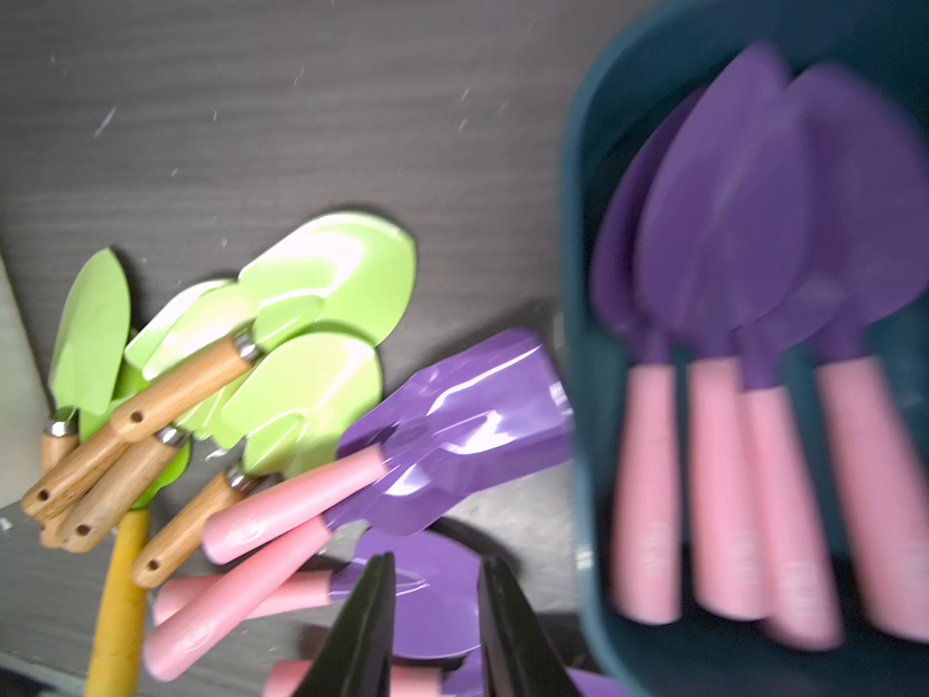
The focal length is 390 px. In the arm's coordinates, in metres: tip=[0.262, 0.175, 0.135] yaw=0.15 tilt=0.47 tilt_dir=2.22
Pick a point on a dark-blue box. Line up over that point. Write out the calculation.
Dark-blue box: at (572, 272)
Going straight down, the gripper lands at: (496, 446)
Offset right in the picture ≈ 0.031 m
Offset up in the picture ≈ 0.074 m
Picture right, in the arm's axes = (cos(yaw), sin(yaw)) = (cos(0.15), sin(0.15)) = (0.989, 0.149)
Picture up, in the arm's axes = (-sin(yaw), cos(yaw)) = (-0.149, 0.989)
Move = offset right × picture right + offset up × picture up = 0.031 × (0.989, 0.149) + 0.074 × (-0.149, 0.989) = (0.020, 0.078) m
Target = tip + move = (0.262, 0.175) + (0.020, 0.078) = (0.282, 0.253) m
Length of the move = √(0.020² + 0.078²) = 0.081 m
Lined up before the move (within 0.02 m)? 0.081 ≥ 0.02, so no
